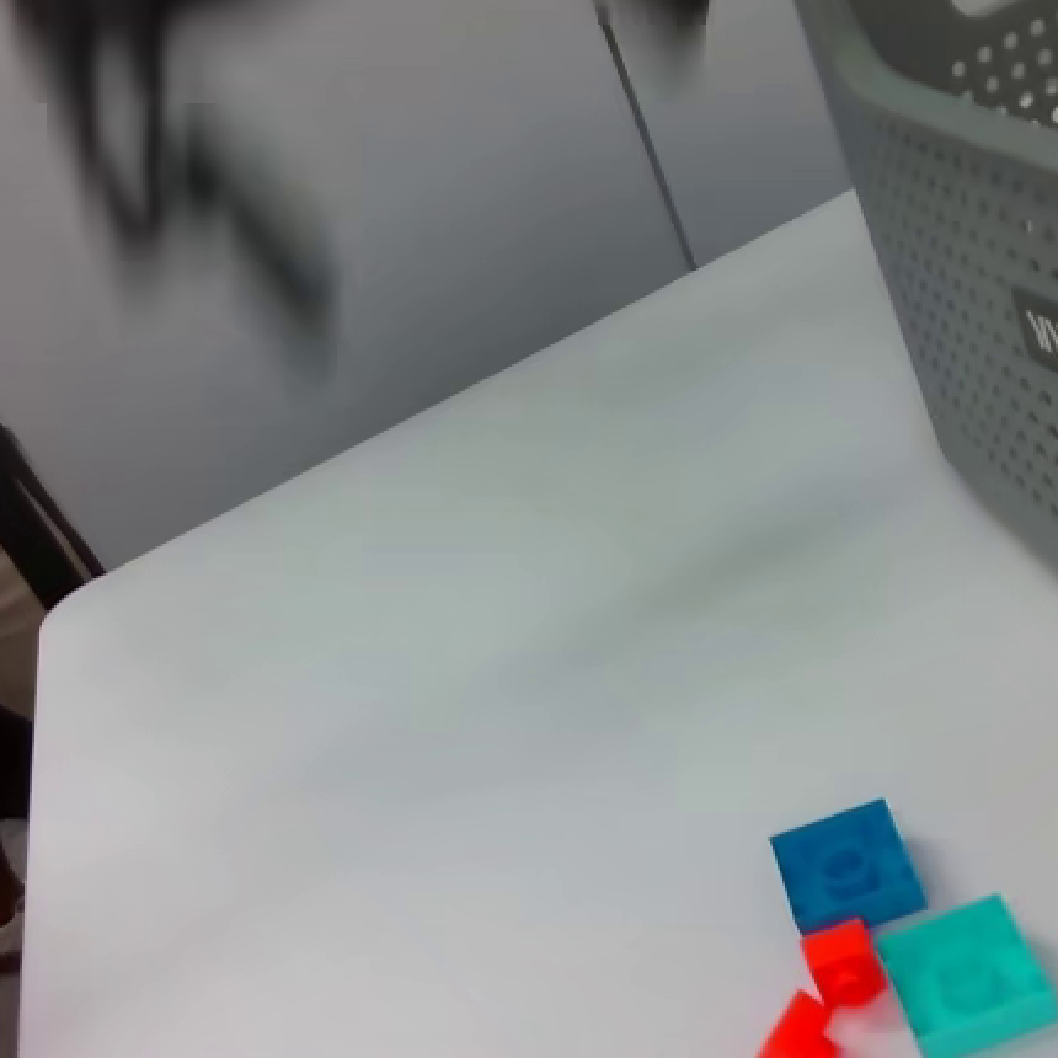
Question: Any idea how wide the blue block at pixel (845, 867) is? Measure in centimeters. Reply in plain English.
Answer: The estimated width of the blue block at pixel (845, 867) is 3.1 centimeters.

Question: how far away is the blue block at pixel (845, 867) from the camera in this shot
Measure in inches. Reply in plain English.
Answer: The camera is separated from the blue block at pixel (845, 867) by 14.8 inches.

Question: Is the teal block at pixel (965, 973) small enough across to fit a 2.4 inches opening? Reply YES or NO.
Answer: YES.

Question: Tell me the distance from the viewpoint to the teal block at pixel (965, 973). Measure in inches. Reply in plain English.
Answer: The estimated depth of the teal block at pixel (965, 973) from the camera is 13.3 inches.

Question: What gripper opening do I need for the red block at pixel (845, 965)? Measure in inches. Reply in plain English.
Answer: The estimated width of the red block at pixel (845, 965) is 0.6 inches.

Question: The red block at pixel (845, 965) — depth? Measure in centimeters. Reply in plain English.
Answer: The camera is separated from the red block at pixel (845, 965) by 34.9 centimeters.

